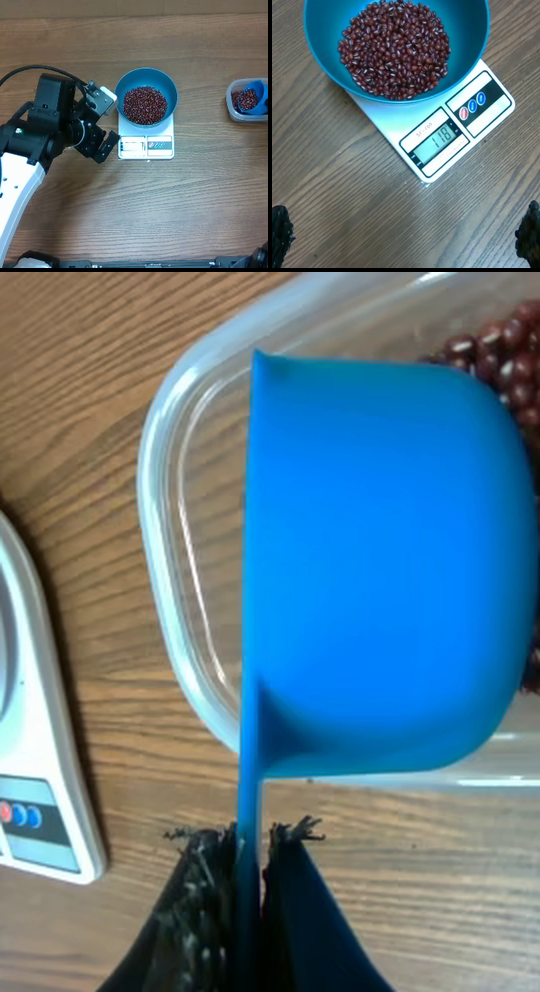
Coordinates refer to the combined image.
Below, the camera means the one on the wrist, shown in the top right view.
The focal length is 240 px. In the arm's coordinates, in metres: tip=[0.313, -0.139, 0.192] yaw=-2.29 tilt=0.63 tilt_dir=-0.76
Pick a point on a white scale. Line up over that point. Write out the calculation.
White scale: at (457, 127)
Going straight down, the gripper lands at: (403, 191)
Error right in the image: about 0.062 m
Error up in the image: about 0.076 m
Image right, in the arm's axes = (cos(yaw), sin(yaw)) = (cos(-2.29), sin(-2.29)) = (-0.659, -0.752)
Image up, in the arm's axes = (-sin(yaw), cos(yaw)) = (0.752, -0.659)
Move = error right * image right + error up * image up = 0.062 * (-0.659, -0.752) + 0.076 * (0.752, -0.659) = (0.016, -0.097) m
New position = tip + move = (0.313, -0.139) + (0.016, -0.097) = (0.329, -0.236) m
Length of the move = sqrt(0.016^2 + (-0.097)^2) = 0.098 m
Lined up already (within 0.02 m)? 0.098 >= 0.02, so no
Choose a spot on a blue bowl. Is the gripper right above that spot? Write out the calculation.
Blue bowl: at (320, 45)
Going straight down, the gripper lands at: (403, 191)
Error right in the image: about -0.082 m
Error up in the image: about 0.139 m
Image right, in the arm's axes = (cos(yaw), sin(yaw)) = (cos(-2.29), sin(-2.29)) = (-0.659, -0.752)
Image up, in the arm's axes = (-sin(yaw), cos(yaw)) = (0.752, -0.659)
Move = error right * image right + error up * image up = -0.082 * (-0.659, -0.752) + 0.139 * (0.752, -0.659) = (0.159, -0.030) m
New position = tip + move = (0.313, -0.139) + (0.159, -0.030) = (0.472, -0.169) m
Length of the move = sqrt(0.159^2 + (-0.030)^2) = 0.162 m
Lined up (within 0.02 m)? 0.162 >= 0.02, so no
